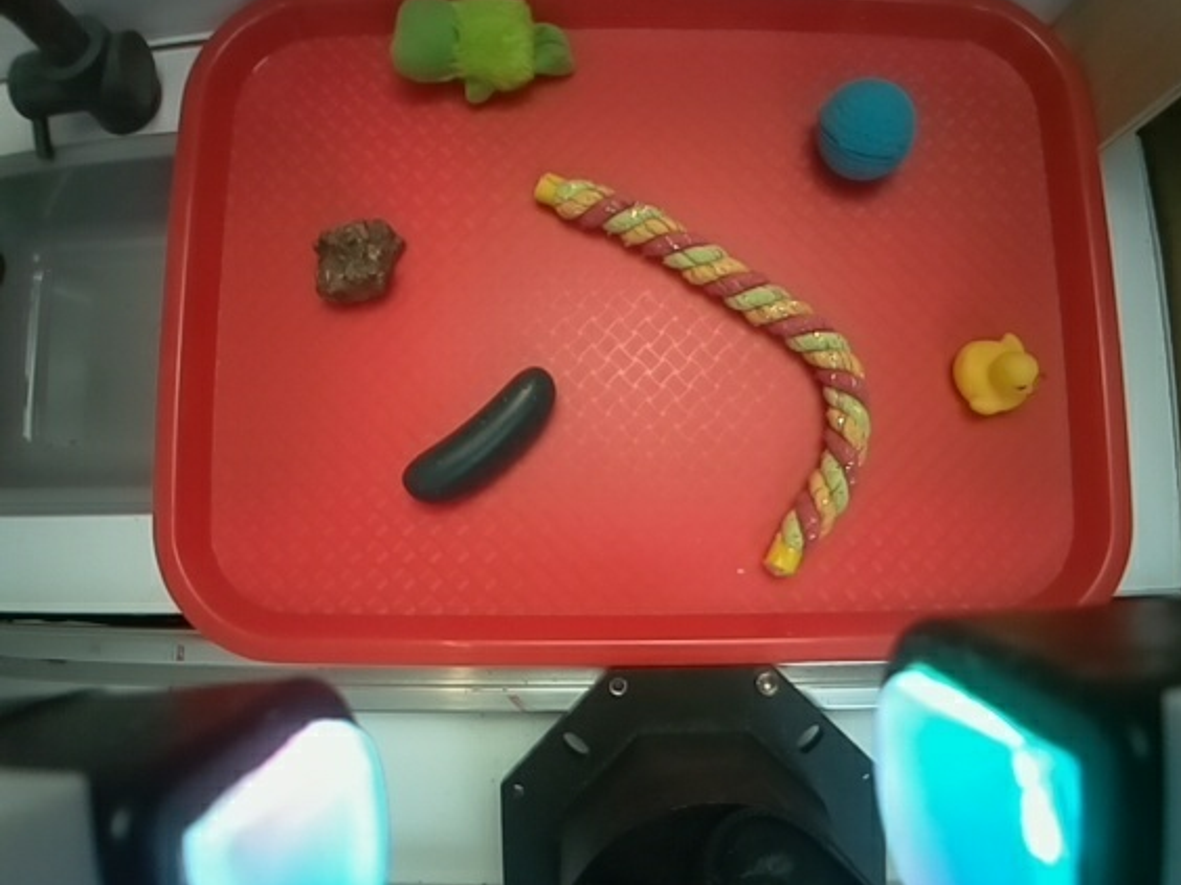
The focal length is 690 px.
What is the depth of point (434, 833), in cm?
27.6
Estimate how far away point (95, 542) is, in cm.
28.4
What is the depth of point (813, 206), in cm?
29.8
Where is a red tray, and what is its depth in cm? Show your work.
Position in the image: (629, 595)
Edge pixels: (164, 320), (1115, 320)
Size in pixels = 1115 − 164 = 951 px
Real size ≈ 40.4 cm
Distance from the camera = focal length × real size ÷ size in pixels = 690 × 40.4 ÷ 951 = 29.3 cm
